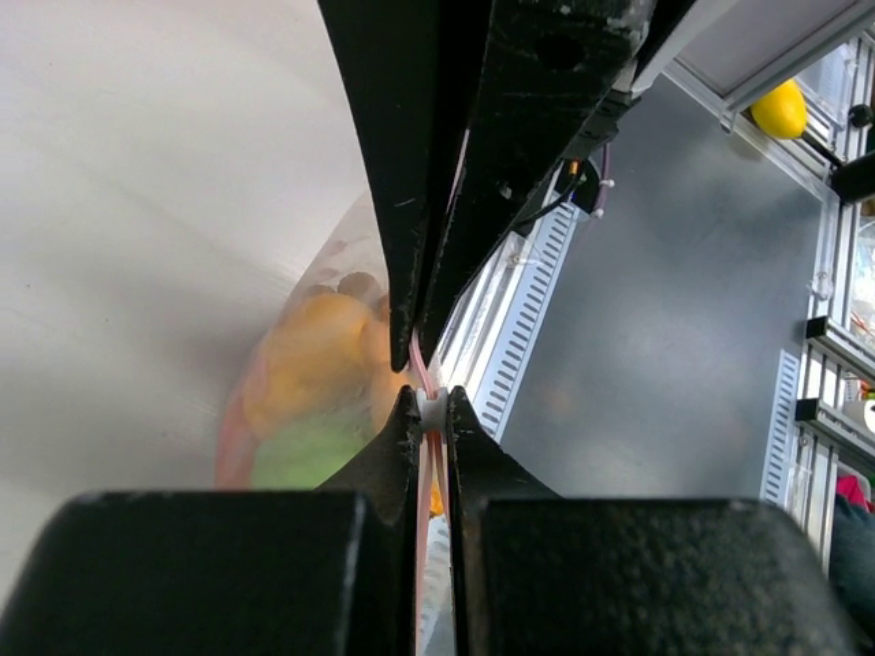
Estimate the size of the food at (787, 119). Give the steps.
True size ≈ 7.2 cm
Opposite edges: (770, 93), (798, 135)
Size in the image = sqrt((798 - 770)^2 + (135 - 93)^2) = 50 px
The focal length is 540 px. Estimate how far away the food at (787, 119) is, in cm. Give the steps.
Depth = focal length * true size / size in the image = 540 * 7.2 / 50 = 77.8 cm
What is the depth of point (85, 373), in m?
0.382
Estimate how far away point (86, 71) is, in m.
0.432
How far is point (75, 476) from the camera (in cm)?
36.5
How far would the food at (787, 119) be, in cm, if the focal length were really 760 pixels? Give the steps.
Depth = focal length * true size / size in the image = 760 * 7.2 / 50 = 109.4 cm
